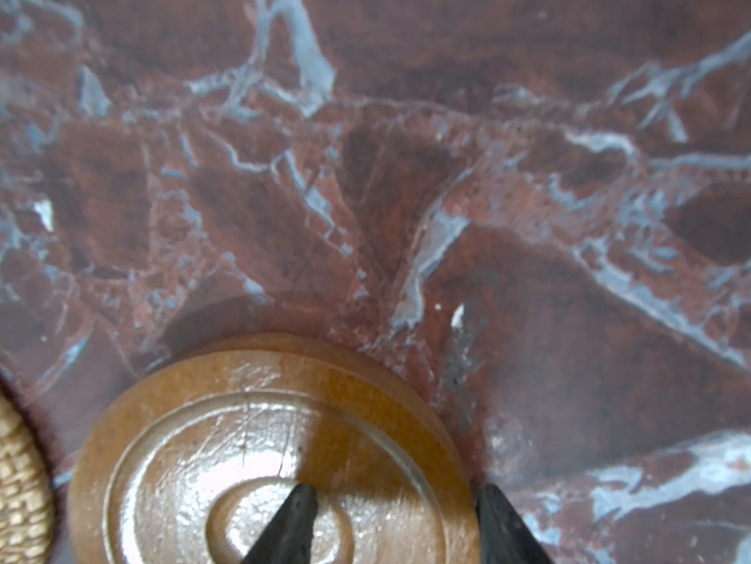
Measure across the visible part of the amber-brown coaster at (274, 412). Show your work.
Physical size: about 9.8 cm
Opposite edges: (74, 470), (460, 470)
Apparent size = 460 - 74 = 386 px
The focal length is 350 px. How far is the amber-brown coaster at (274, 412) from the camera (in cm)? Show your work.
Distance from the camera = focal length * physical size / apparent size = 350 * 9.8 / 386 = 8.9 cm
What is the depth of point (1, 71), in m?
0.076
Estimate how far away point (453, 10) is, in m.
0.072
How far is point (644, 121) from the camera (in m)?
0.076
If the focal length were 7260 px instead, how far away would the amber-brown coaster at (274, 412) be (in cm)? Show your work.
Distance from the camera = focal length * physical size / apparent size = 7260 * 9.8 / 386 = 184.3 cm
